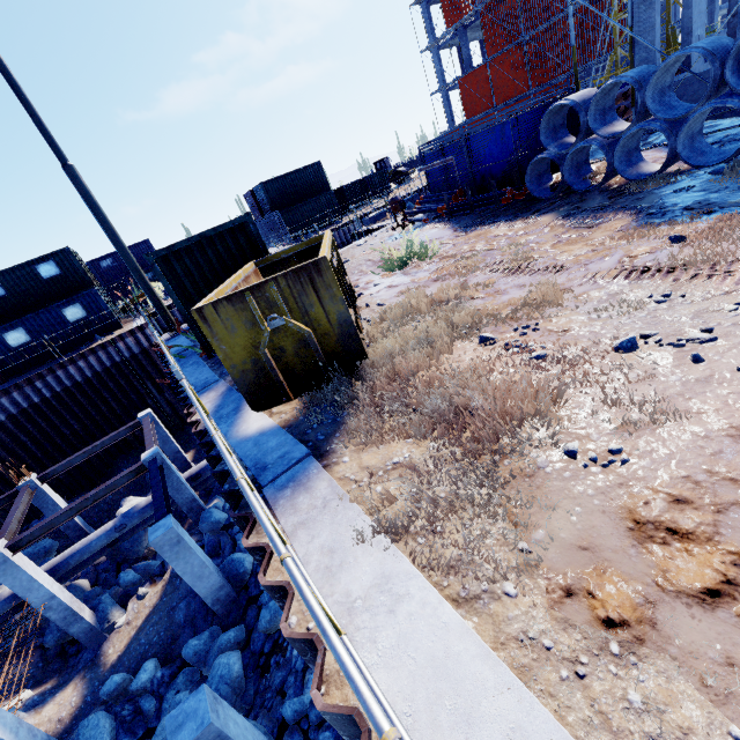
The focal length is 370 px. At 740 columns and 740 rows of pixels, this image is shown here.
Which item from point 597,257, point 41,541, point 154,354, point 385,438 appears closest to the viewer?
point 385,438

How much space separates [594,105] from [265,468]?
1109 centimetres

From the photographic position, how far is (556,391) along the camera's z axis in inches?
125

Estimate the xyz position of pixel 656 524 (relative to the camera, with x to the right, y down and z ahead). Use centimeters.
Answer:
(166, 90, 215)

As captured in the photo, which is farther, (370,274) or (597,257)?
(370,274)

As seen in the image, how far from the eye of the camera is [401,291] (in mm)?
8453

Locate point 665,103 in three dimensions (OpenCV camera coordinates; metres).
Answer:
(6.59, -5.95, 8.26)

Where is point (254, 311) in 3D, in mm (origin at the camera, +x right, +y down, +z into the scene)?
(-1462, -742, 4703)

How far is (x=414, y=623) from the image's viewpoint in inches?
85.4

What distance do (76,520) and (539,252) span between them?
21.1 meters

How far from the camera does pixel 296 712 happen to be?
700 cm

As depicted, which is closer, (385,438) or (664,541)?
(664,541)

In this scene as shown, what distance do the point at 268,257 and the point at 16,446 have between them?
19997 millimetres

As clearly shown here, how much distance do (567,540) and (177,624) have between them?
1356cm

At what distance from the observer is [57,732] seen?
35.3 feet

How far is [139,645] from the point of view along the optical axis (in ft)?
38.5

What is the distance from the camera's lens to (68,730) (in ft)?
35.2

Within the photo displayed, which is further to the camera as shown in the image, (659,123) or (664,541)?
(659,123)

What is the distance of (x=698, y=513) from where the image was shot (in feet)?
6.97

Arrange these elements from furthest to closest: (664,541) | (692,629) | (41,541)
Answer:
(41,541)
(664,541)
(692,629)

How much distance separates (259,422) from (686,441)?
449 centimetres

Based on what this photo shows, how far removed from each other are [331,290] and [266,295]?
2.68 feet

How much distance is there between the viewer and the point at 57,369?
18875mm
